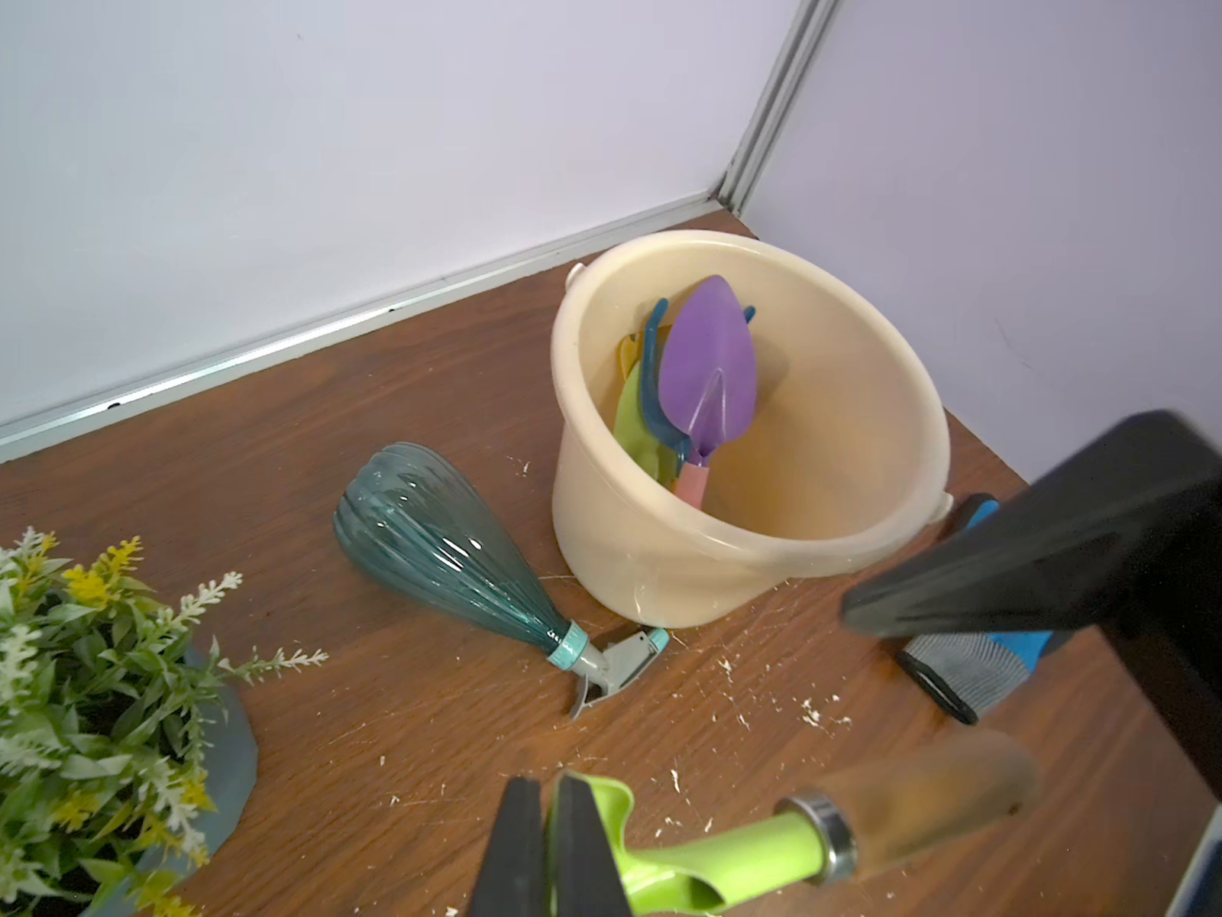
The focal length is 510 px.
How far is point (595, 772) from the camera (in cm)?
34.0
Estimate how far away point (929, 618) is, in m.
0.141
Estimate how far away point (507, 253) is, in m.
0.571
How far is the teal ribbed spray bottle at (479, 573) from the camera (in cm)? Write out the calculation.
Physical size ≈ 22.2 cm
Edges: (355, 476), (624, 687)
Apparent size = √((624 - 355)² + (687 - 476)²) = 342 px
Distance from the camera = focal length · physical size / apparent size = 510 · 22.2 / 342 = 33.1 cm
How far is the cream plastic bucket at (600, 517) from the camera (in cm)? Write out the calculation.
Physical size ≈ 21.1 cm
Edges: (665, 231), (786, 580)
Apparent size = √((786 - 665)² + (580 - 231)²) = 369 px
Distance from the camera = focal length · physical size / apparent size = 510 · 21.1 / 369 = 29.2 cm
